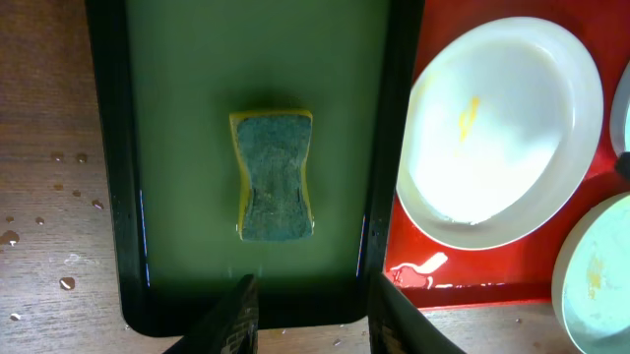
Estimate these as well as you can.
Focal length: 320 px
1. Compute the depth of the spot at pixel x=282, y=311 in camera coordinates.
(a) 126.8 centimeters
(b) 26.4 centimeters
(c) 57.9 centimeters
(b)
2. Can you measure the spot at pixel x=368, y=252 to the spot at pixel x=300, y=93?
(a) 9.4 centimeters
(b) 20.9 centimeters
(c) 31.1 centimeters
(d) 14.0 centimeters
(d)
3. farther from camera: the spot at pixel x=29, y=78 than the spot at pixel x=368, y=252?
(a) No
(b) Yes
(a)
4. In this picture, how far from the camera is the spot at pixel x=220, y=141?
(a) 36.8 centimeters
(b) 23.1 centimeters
(b)
